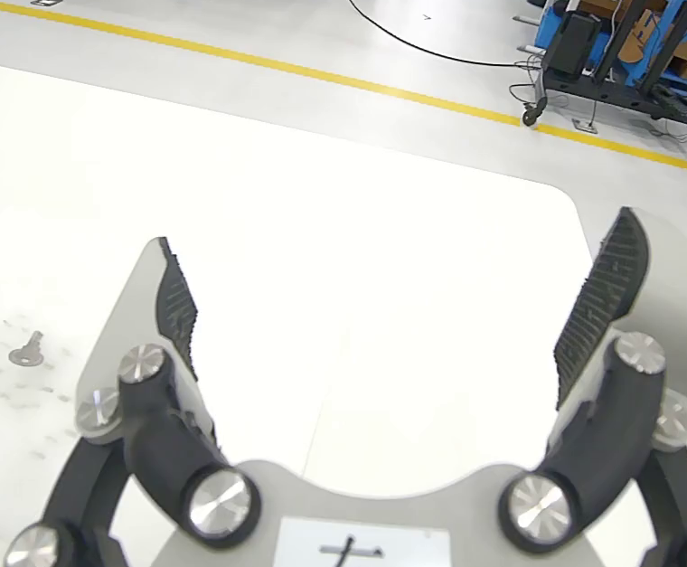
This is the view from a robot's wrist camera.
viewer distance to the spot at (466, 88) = 202.9 cm
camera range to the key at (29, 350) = 29.6 cm
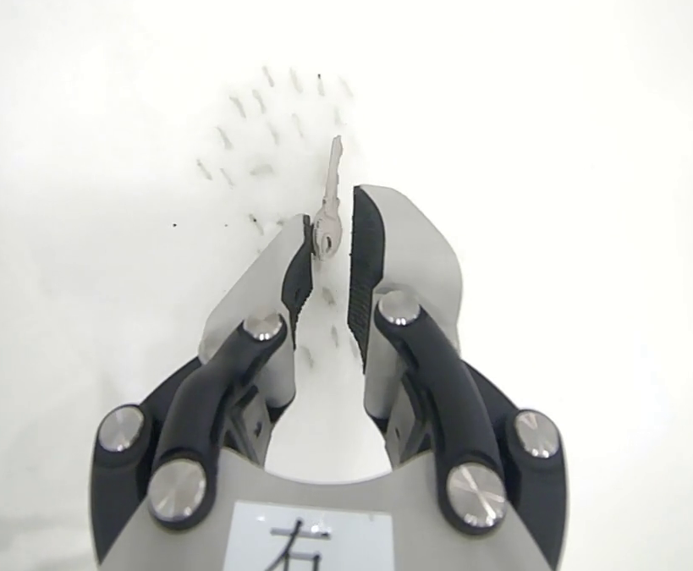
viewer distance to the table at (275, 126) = 12.6 cm
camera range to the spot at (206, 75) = 11.6 cm
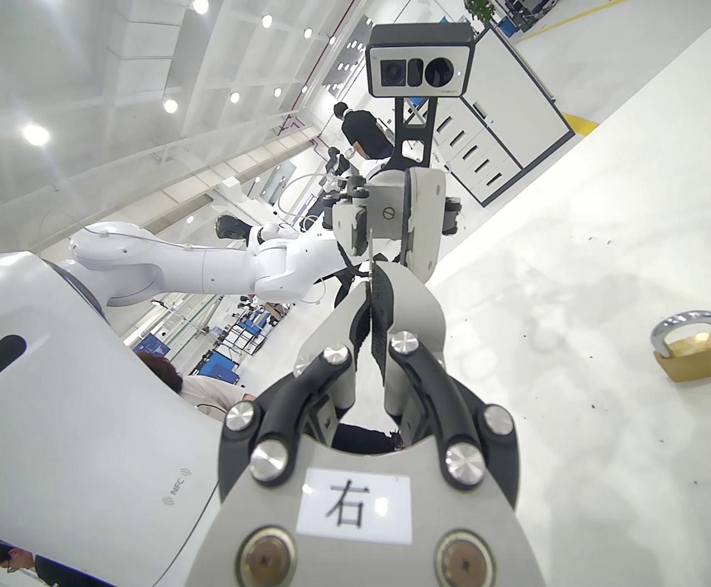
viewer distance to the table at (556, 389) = 22.2 cm
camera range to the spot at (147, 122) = 351.8 cm
